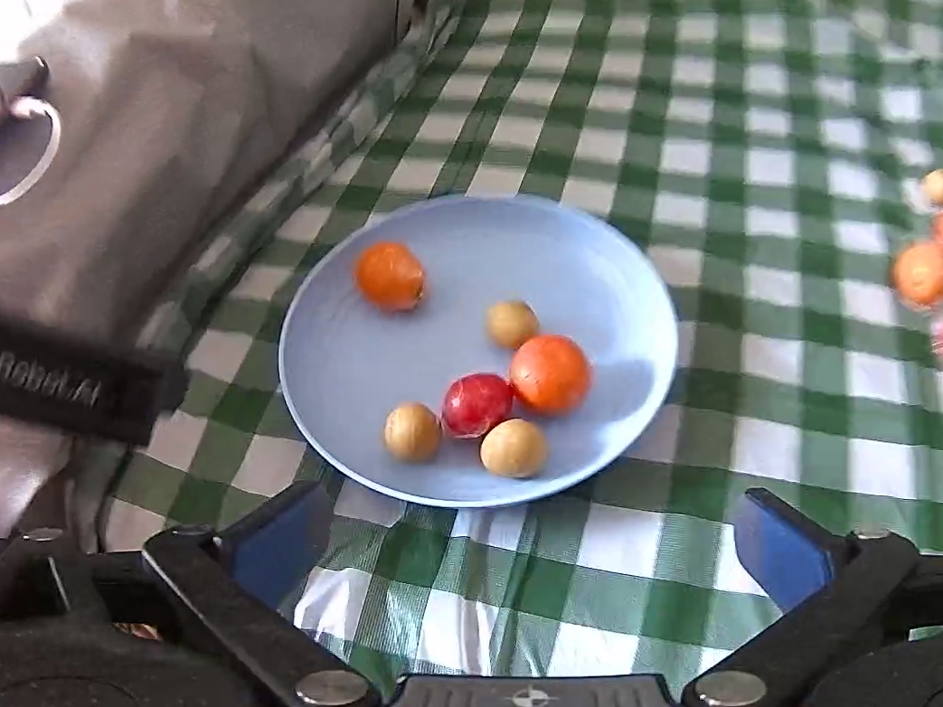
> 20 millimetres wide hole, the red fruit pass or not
No
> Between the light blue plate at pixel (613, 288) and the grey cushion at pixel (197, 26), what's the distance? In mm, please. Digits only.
294
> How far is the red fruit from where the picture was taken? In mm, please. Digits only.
289
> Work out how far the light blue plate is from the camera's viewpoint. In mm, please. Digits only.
352
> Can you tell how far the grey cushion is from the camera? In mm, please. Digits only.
340
